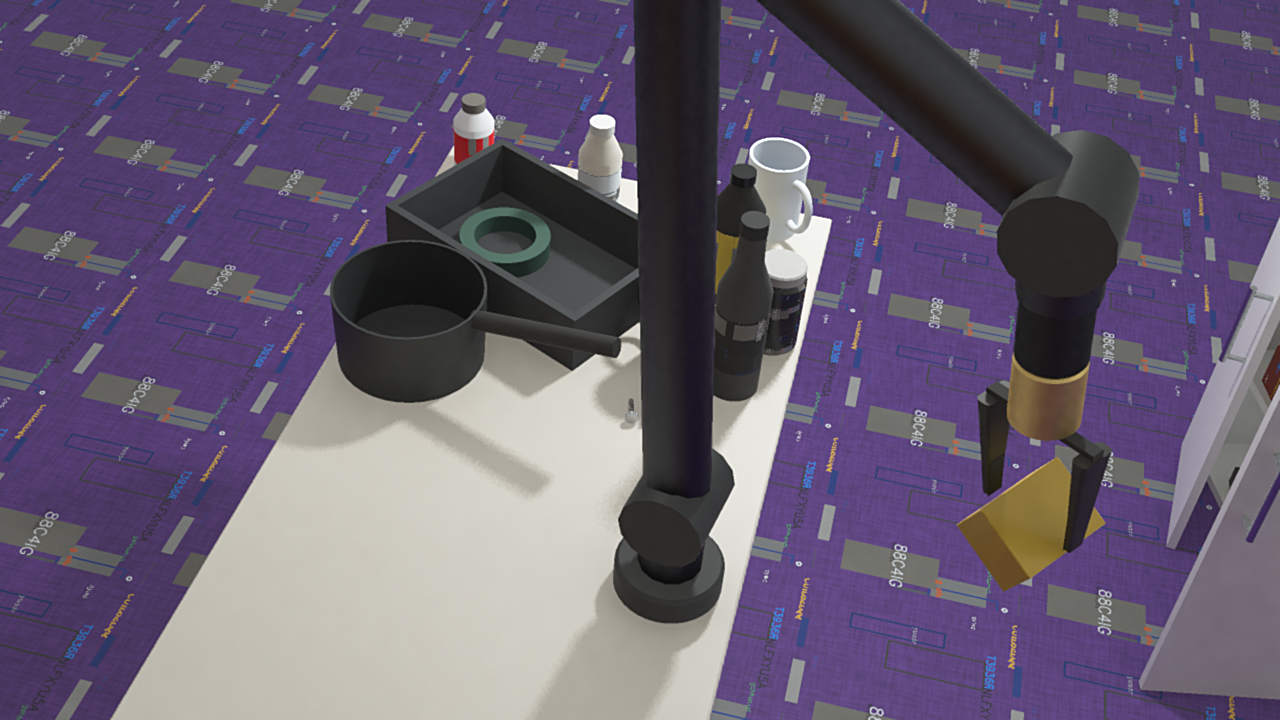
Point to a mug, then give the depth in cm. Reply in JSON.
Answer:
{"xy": [782, 185], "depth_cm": 188.2}

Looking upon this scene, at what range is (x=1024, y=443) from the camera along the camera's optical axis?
2616 mm

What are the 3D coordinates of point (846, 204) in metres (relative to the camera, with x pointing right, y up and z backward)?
(0.416, 0.313, -3.097)

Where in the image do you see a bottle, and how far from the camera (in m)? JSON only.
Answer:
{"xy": [472, 127], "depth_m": 1.946}

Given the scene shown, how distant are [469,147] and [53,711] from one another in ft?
3.15

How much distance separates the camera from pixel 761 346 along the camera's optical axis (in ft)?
5.50

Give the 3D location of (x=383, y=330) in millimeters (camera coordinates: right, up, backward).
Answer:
(-294, 34, -1759)

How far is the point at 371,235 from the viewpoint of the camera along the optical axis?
291.7 cm

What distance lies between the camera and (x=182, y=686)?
138.9 cm

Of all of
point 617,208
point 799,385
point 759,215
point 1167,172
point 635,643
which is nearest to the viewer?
point 635,643

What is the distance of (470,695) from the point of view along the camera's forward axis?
1.40 metres

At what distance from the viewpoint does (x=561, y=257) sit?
1.88m

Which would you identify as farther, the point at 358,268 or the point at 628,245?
the point at 628,245

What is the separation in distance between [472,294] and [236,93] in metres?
1.71

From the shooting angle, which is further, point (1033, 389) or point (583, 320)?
point (583, 320)

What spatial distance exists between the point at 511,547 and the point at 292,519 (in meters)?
0.22

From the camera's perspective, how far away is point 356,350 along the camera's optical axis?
164.8 centimetres

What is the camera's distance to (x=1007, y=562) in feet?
4.10

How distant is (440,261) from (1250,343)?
1.22 meters
